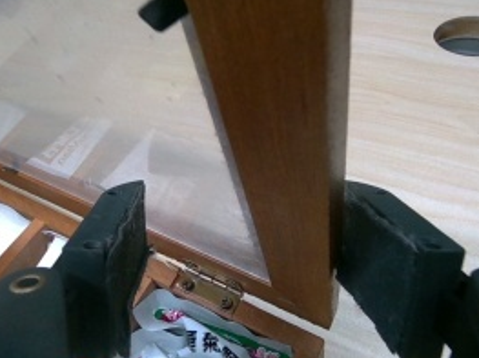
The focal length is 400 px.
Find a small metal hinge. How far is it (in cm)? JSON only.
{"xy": [203, 286], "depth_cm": 14.2}
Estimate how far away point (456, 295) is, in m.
0.067
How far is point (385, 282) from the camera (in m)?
0.076
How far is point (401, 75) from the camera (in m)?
0.264
